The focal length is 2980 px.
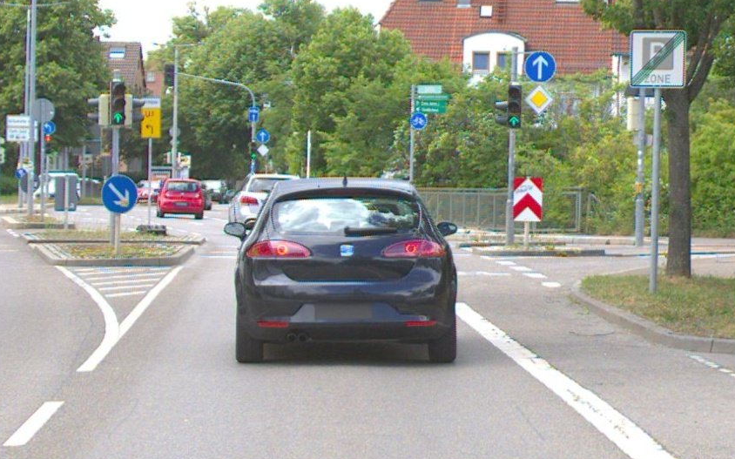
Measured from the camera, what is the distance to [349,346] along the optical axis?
2220cm

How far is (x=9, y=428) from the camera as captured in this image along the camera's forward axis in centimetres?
1770

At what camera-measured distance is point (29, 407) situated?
756 inches

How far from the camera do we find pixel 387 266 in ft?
72.8

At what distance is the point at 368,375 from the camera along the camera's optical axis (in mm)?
22114

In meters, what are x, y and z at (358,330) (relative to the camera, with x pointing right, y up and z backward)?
(-0.07, -0.75, -22.30)

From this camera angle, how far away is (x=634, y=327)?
94.0ft

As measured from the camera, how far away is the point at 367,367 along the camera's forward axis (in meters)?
23.2

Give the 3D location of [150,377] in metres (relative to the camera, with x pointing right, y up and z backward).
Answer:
(-1.58, -1.07, -21.85)

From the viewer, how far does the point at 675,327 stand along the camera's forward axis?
26974mm

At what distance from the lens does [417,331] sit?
22.2 m
